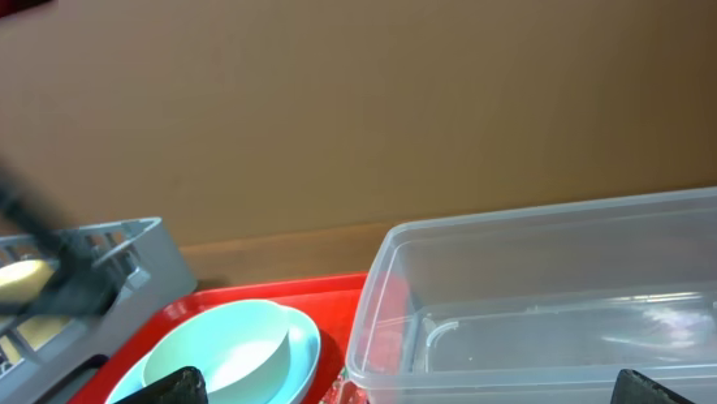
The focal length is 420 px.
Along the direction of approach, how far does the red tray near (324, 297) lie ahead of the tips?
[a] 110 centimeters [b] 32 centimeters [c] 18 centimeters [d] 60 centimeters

b

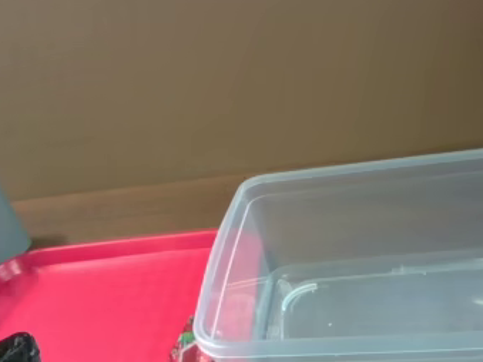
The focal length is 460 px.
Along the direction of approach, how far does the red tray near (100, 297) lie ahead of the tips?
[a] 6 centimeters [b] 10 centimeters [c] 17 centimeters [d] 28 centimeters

d

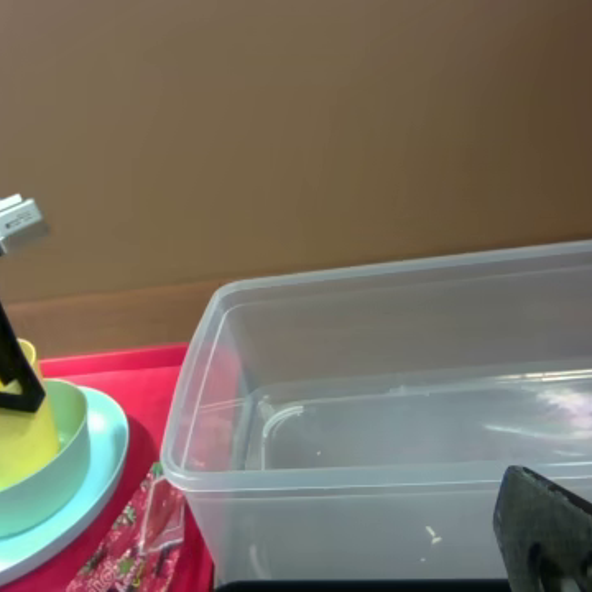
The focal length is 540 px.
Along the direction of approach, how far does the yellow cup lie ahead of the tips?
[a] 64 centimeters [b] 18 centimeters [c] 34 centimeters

b

